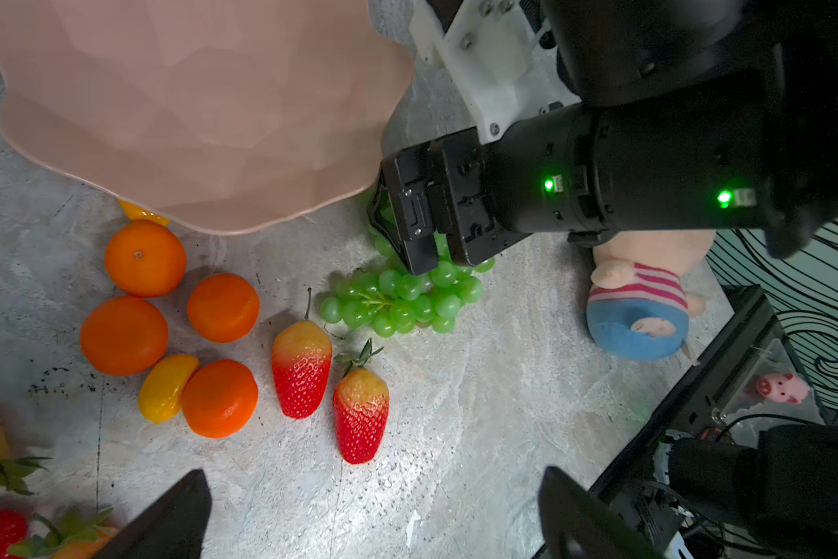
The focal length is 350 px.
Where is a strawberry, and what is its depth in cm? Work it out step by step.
Location: (301, 366)
Opposite edges: (272, 367), (329, 371)
Apparent size = sqrt((329 - 272)^2 + (371 - 367)^2) = 57 px
Actual size ≈ 3.7 cm
Depth = focal length * actual size / apparent size = 350 * 3.7 / 57 = 22.7 cm
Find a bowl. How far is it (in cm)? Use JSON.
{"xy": [188, 104], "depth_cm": 25.4}
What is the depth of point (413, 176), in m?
0.188
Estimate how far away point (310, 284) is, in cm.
26.6
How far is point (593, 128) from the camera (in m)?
0.135
